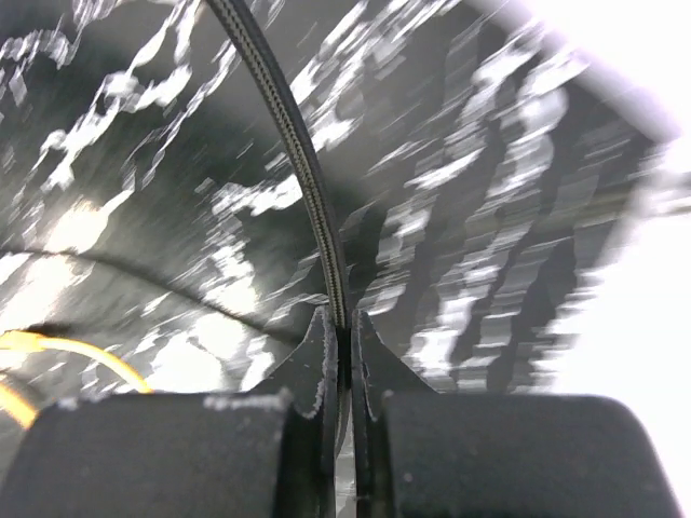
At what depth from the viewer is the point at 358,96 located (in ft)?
1.017

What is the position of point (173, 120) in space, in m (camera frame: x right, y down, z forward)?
(-0.122, -0.099, 0.291)

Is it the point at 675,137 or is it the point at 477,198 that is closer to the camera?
the point at 477,198

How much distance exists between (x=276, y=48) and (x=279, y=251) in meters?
0.146

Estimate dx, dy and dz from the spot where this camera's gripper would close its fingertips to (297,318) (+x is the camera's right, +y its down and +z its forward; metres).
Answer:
(-0.036, 0.021, 0.158)

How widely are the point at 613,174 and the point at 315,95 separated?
0.249m

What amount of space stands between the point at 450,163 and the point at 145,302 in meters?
0.244

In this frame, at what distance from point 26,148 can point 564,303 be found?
407 mm

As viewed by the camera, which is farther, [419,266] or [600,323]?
[600,323]

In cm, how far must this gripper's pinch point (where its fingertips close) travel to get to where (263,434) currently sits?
11.6

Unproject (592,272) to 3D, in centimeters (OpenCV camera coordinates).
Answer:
(19.8, 0.7, 34.2)

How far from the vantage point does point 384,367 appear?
0.302ft

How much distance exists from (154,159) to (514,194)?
0.267 meters

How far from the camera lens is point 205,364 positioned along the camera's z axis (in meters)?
0.298

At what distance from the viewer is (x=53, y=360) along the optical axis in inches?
11.14

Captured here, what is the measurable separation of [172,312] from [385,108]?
0.213 metres

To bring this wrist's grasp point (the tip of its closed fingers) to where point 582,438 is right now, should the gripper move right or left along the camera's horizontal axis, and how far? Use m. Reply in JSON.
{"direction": "right", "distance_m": 0.019}

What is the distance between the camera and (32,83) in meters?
0.277

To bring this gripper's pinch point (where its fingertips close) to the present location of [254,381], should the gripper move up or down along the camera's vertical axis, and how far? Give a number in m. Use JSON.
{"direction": "down", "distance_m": 0.065}

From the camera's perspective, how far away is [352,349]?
107mm

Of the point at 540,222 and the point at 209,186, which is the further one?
the point at 540,222

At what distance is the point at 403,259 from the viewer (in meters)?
0.318

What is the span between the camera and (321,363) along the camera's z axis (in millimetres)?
95

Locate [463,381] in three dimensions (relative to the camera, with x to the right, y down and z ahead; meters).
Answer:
(0.088, 0.091, 0.327)

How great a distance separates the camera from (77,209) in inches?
11.14
